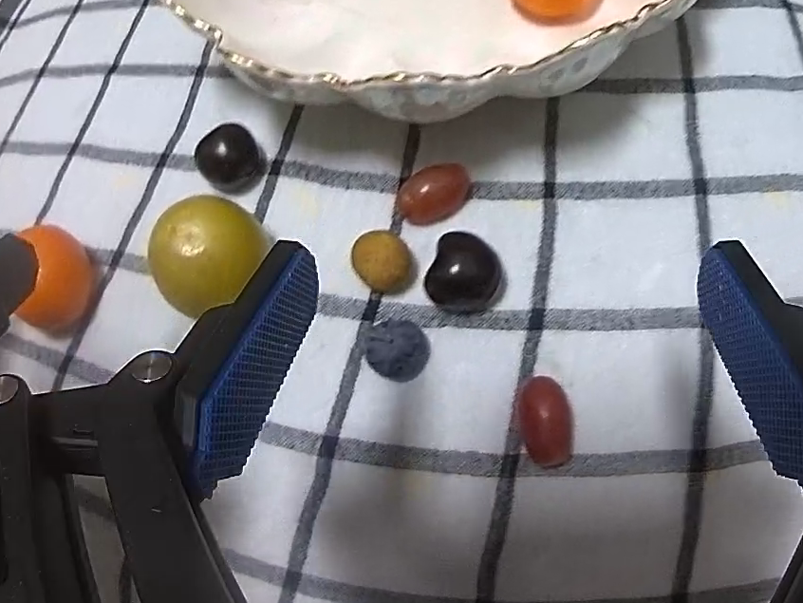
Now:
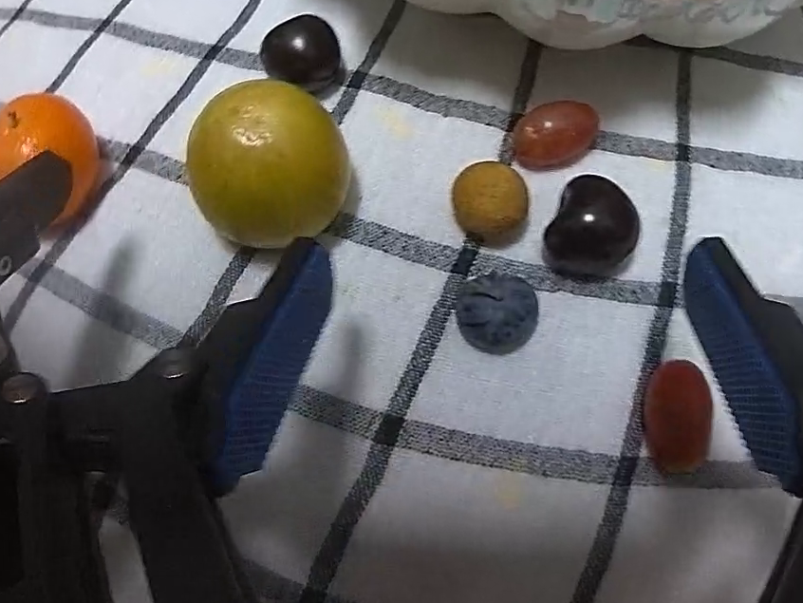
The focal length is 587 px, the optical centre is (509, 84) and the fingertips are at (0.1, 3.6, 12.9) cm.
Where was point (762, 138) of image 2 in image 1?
[627, 163]
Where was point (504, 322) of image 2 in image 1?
[396, 359]
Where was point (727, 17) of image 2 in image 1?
[576, 68]
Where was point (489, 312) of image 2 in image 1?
[384, 353]
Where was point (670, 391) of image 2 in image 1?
[534, 402]
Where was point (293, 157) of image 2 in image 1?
[221, 258]
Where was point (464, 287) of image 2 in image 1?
[367, 332]
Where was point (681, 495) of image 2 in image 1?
[558, 483]
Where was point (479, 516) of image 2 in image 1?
[398, 507]
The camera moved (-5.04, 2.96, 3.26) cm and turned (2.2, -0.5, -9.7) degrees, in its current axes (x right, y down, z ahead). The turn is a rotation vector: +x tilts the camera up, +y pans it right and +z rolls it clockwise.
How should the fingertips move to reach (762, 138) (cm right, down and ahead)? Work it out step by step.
Match in image 1: (627, 163)
Lens distortion: too large to triangulate
Depth ≈ 20.3 cm
Right of the camera ≈ 9.4 cm
Down from the camera ≈ 2.0 cm
From the fingertips = (right, down, depth) − fingertips = (9.4, 2.0, 20.3) − (0.1, 3.6, 12.9) = (9.3, -1.6, 7.4) cm
Is that point where the fingertips would close? no
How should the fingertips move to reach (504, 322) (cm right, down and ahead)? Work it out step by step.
Match in image 1: (396, 359)
Lens distortion: too large to triangulate
Depth ≈ 14.3 cm
Right of the camera ≈ -0.1 cm
Down from the camera ≈ 6.1 cm
From the fingertips = (right, down, depth) − fingertips = (-0.1, 6.1, 14.3) − (0.1, 3.6, 12.9) = (-0.2, 2.5, 1.4) cm
Is that point where the fingertips would close? no
